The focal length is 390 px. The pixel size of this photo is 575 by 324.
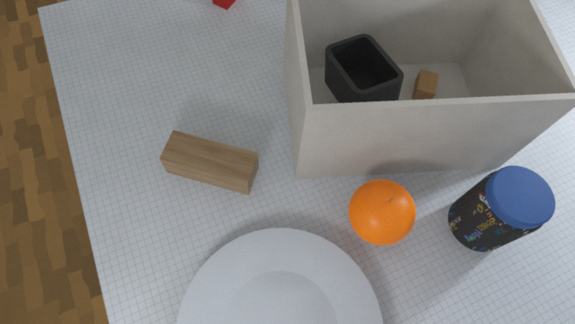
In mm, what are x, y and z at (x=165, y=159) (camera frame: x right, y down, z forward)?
(-157, -4, 494)

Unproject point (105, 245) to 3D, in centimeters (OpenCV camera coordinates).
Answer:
(-22.8, 10.5, 48.3)

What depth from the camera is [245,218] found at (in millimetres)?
508

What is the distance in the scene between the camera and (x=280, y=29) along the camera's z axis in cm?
65.9

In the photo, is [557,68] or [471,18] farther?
[471,18]

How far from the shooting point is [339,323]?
0.45 metres

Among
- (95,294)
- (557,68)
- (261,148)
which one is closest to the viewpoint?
(557,68)

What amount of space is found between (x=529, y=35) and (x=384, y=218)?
11.50 inches

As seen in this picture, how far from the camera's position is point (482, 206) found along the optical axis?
1.424 ft

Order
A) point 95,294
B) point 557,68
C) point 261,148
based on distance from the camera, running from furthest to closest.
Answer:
point 95,294
point 261,148
point 557,68

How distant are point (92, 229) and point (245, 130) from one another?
0.24 meters

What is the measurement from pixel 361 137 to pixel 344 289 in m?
0.18

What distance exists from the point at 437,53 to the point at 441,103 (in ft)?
0.86

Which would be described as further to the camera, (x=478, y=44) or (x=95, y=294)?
(x=95, y=294)

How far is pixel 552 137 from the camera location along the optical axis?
58.9cm

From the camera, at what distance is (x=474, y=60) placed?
23.43 inches

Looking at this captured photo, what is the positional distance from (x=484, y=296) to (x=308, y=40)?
1.362 ft

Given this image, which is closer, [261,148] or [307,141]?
[307,141]

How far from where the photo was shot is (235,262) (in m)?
0.47

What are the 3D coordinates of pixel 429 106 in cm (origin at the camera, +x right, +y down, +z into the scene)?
(14.6, -5.7, 39.7)

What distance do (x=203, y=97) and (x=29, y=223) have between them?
0.90m

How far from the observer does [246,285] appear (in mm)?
467

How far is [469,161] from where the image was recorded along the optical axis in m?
0.53
